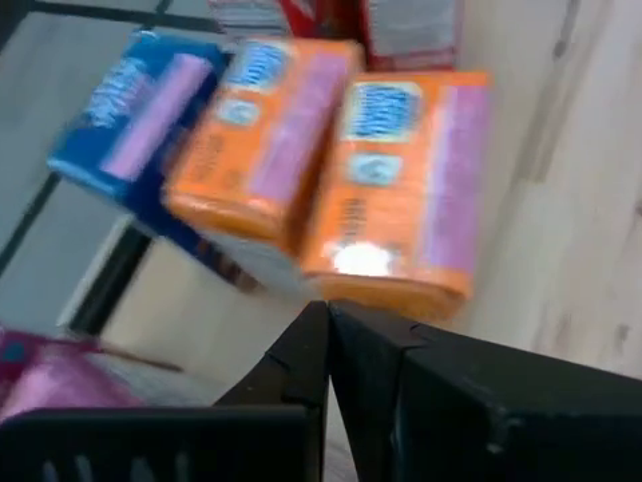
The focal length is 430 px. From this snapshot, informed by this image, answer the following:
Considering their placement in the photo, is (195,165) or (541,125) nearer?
(195,165)

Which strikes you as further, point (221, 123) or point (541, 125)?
point (541, 125)

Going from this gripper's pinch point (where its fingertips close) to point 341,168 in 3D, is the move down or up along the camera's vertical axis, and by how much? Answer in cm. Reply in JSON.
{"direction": "up", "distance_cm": 4.3}

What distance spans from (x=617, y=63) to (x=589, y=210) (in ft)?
0.370

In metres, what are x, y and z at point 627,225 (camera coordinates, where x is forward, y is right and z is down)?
(0.266, 0.178, -0.009)

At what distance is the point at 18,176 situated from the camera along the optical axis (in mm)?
1595

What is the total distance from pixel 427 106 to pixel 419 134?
0.010 m

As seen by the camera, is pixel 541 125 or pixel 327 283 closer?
pixel 327 283

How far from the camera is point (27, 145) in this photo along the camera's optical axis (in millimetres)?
1651

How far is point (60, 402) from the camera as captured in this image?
0.128m

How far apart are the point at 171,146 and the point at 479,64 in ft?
0.831

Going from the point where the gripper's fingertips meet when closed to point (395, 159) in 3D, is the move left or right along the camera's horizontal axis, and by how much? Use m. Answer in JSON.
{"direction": "right", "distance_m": 0.021}

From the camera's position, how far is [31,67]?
1.845 m

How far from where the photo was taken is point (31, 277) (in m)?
1.404

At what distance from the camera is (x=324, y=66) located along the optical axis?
15.2cm

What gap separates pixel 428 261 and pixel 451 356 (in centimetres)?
5.5

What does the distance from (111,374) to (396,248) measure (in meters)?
0.102

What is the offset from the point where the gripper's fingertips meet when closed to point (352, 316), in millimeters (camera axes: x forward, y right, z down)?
(-23, 5, -5)

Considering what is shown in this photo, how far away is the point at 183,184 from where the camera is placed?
145 mm

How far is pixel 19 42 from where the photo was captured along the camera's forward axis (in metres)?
1.948

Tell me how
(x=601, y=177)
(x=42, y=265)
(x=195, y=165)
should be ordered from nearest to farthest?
1. (x=195, y=165)
2. (x=601, y=177)
3. (x=42, y=265)

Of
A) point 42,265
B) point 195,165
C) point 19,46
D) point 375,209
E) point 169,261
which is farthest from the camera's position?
point 19,46

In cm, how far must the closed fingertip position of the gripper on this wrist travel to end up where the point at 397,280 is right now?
2.4

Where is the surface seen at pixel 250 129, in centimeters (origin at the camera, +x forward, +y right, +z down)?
(14.8, -2.4, -3.8)

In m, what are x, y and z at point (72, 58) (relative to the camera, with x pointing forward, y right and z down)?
(1.799, -1.084, -0.799)

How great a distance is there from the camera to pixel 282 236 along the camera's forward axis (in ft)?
0.463

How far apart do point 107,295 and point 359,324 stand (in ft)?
0.957
